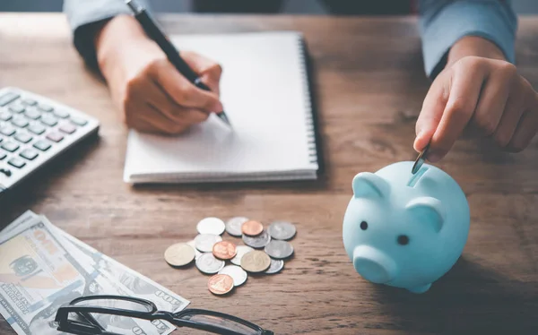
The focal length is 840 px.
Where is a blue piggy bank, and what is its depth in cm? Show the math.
Location: (405, 226)
Endpoints: (362, 276), (448, 176)
Size in the image = √((448 - 362)² + (276 - 176)²) = 132 px
Real size ≈ 9.9 cm
Distance from the camera = focal length × real size / size in the image = 840 × 9.9 / 132 = 63.0 cm
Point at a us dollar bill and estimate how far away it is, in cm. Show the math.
Location: (130, 278)
Endpoints: (56, 228), (182, 309)
Size in the image = √((182 - 56)² + (309 - 228)²) = 150 px
Real size ≈ 12.1 cm
Distance from the camera = focal length × real size / size in the image = 840 × 12.1 / 150 = 67.8 cm
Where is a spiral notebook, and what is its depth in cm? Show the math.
Location: (249, 112)
Endpoints: (127, 182), (305, 65)
Size in the image = √((305 - 127)² + (182 - 65)²) = 213 px
Real size ≈ 21.0 cm
Distance from the camera = focal length × real size / size in the image = 840 × 21.0 / 213 = 82.8 cm
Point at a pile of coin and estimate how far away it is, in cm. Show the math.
Location: (238, 256)
Endpoints: (166, 260), (290, 244)
Size in the image = √((290 - 166)² + (260 - 244)²) = 125 px
Real size ≈ 10.6 cm
Distance from the camera = focal length × real size / size in the image = 840 × 10.6 / 125 = 71.2 cm
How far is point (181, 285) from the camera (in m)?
0.678
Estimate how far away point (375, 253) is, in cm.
62.2
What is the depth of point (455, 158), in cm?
79.8
